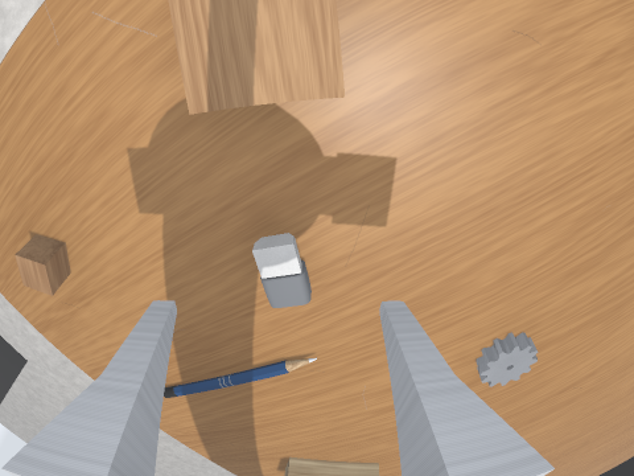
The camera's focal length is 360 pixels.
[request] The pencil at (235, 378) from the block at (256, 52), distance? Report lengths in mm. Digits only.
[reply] 207
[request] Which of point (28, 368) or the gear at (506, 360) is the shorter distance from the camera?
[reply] gear at (506, 360)
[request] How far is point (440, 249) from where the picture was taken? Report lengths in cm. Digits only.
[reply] 18.4
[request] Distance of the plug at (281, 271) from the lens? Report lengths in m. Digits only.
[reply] 0.175
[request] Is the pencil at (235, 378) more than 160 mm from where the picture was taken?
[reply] yep
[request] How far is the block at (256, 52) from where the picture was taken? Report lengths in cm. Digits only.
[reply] 10.8
